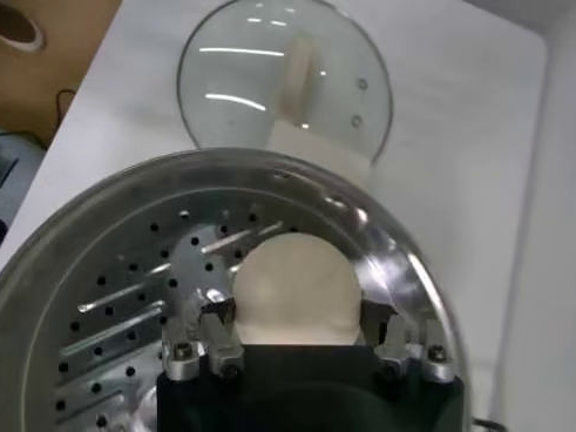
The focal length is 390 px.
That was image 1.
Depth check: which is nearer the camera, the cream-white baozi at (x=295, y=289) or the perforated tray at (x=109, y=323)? The cream-white baozi is in front.
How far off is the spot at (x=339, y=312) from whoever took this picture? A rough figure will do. The camera is 217mm from the spot at (x=339, y=312).
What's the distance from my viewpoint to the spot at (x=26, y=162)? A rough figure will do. I'd say 911mm.
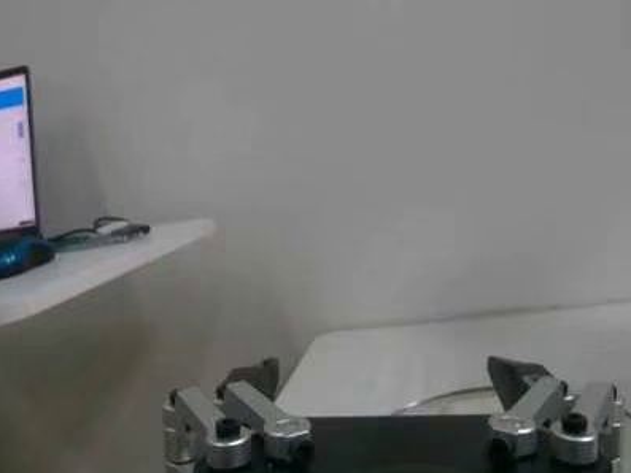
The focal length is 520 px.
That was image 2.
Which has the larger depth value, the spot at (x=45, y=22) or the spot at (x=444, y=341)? The spot at (x=45, y=22) is the farther one.
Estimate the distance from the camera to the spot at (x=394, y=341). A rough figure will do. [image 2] I'd estimate 707mm.
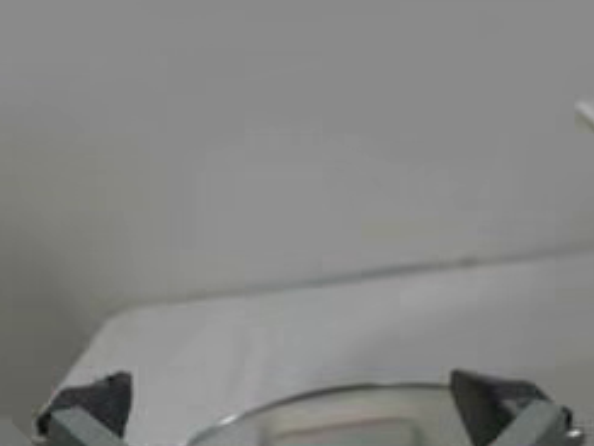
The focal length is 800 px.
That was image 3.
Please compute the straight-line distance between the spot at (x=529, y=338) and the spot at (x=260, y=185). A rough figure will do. About 282mm apart.
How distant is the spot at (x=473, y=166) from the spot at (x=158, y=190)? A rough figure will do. Around 295mm, point to point.
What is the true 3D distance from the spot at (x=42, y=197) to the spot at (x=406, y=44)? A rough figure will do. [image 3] Close to 375mm.
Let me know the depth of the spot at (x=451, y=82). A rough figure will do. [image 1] Somewhere near 548mm.
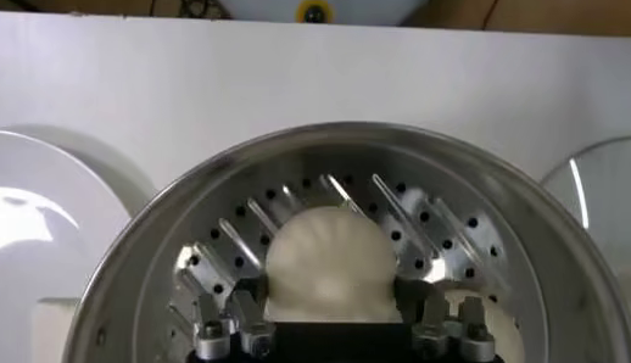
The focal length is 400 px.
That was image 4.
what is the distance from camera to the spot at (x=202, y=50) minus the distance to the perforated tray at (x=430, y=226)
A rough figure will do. by 137mm
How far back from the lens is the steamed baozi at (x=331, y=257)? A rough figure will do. Estimated at 217mm.
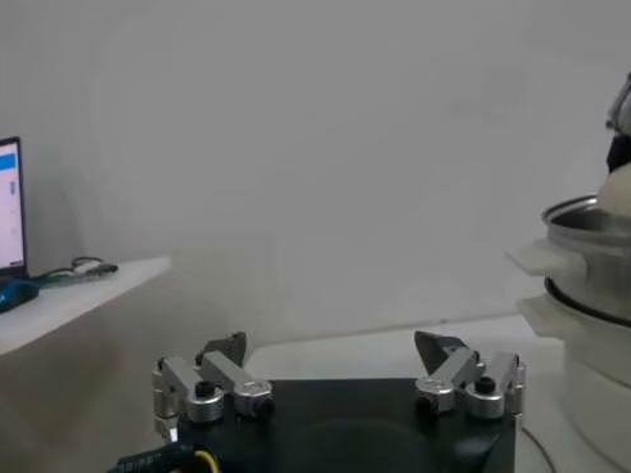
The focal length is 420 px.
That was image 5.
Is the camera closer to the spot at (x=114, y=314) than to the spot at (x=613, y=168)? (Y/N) N
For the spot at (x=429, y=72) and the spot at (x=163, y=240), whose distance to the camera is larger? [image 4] The spot at (x=429, y=72) is further.
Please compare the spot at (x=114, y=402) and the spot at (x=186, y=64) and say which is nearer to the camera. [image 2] Should be the spot at (x=186, y=64).
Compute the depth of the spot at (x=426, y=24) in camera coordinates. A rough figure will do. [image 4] About 1143mm.
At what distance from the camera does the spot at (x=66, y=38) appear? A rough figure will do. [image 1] It's about 1210mm away.
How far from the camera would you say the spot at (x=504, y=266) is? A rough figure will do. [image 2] Its depth is about 718mm.
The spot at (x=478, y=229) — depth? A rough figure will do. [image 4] About 267mm from the camera.
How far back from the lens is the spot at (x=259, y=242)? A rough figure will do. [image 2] 801mm or so.
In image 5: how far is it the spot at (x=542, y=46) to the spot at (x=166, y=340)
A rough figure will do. roughly 836mm
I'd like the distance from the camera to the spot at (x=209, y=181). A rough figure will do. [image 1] Estimated at 278mm.
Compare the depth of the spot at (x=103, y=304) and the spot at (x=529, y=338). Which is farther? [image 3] The farther one is the spot at (x=103, y=304).
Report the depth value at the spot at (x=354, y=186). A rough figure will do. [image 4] Estimated at 263mm.
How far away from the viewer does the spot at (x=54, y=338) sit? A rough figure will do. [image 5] About 857mm from the camera.
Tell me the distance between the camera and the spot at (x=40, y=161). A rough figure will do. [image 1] It's 921mm away.
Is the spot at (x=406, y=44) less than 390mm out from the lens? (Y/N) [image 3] N
